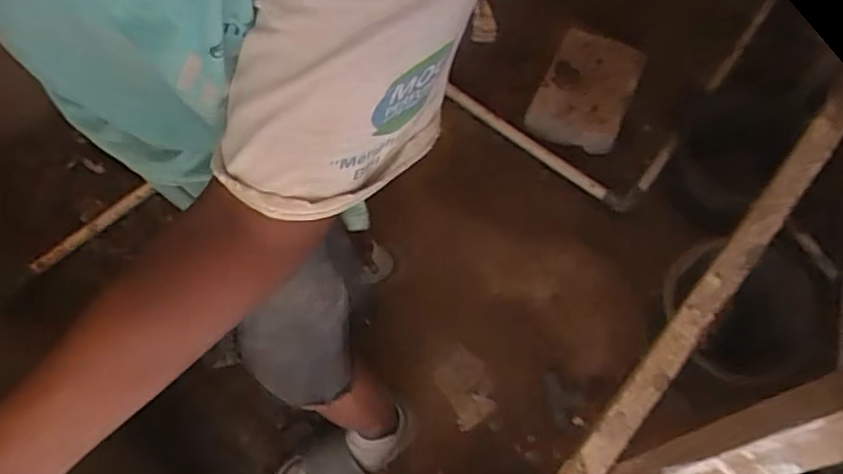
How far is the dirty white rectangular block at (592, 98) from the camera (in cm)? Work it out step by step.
Edge pixels: (606, 37), (563, 145)
Physical size ~ 27.3 cm
Apparent size = sqrt((606 - 563)**2 + (145 - 37)**2) = 116 px
Focal length ~ 630 px
Depth = focal length * physical size / apparent size = 630 * 27.3 / 116 = 148.3 cm
